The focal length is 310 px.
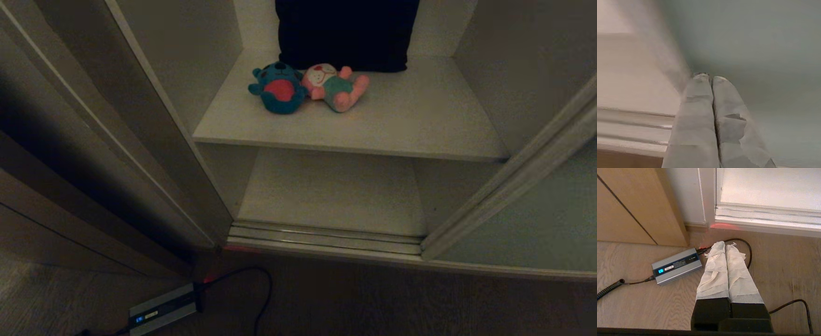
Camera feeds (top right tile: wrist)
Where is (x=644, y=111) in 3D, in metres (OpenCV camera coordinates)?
(-0.175, 0.073, 0.811)

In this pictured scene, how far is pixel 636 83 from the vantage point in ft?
2.749

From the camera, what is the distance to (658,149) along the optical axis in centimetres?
77.5

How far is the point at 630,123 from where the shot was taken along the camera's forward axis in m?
0.808

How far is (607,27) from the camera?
349 mm

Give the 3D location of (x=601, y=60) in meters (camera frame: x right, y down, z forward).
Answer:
(-0.315, -0.070, 0.870)

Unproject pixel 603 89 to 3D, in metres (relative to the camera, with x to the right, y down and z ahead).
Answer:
(-0.300, 0.016, 0.839)

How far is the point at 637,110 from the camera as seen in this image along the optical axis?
812mm

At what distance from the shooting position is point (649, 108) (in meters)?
0.811

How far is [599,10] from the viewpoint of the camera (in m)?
0.357

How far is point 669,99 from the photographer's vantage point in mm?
814

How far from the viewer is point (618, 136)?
80.1 cm
